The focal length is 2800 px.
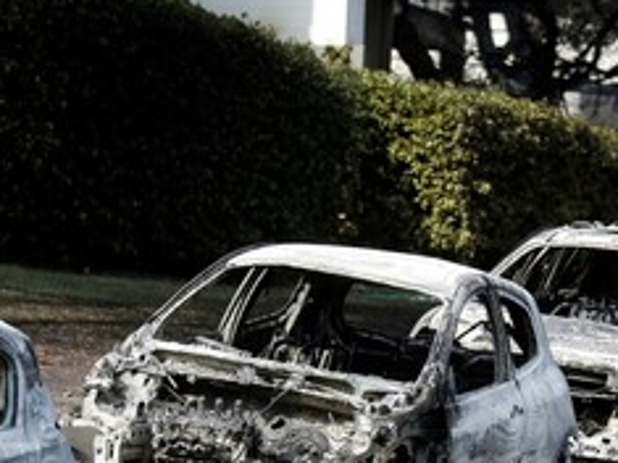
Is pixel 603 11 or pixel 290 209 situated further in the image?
pixel 603 11

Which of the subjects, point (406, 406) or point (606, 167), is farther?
point (606, 167)

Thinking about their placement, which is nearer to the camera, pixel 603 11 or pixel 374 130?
pixel 374 130

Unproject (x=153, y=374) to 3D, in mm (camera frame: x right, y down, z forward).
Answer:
(-778, 719, 14025)

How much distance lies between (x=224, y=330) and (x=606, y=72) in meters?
33.4

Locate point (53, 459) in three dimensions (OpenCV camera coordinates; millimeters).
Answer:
(-1022, 912, 11203)

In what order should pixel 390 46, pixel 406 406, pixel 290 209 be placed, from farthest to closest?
pixel 390 46, pixel 290 209, pixel 406 406

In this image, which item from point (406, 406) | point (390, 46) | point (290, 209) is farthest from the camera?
point (390, 46)

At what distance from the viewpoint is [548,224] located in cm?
3428

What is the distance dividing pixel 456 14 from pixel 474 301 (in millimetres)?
31474

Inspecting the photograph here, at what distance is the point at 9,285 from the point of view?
24.7m

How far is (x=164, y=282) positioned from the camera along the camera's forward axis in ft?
92.4

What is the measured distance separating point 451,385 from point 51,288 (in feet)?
37.1

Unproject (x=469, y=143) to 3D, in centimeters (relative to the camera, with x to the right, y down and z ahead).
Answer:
(188, -103, 3285)

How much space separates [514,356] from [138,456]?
280 centimetres

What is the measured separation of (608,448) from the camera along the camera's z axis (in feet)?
57.7

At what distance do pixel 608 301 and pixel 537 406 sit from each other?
3935 millimetres

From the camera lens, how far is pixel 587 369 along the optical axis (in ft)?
58.1

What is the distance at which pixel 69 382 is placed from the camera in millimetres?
19730

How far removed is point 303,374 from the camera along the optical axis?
45.9 feet

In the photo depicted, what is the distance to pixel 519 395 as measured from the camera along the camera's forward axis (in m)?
15.3

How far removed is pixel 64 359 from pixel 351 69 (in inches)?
512

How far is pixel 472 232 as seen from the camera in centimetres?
3242
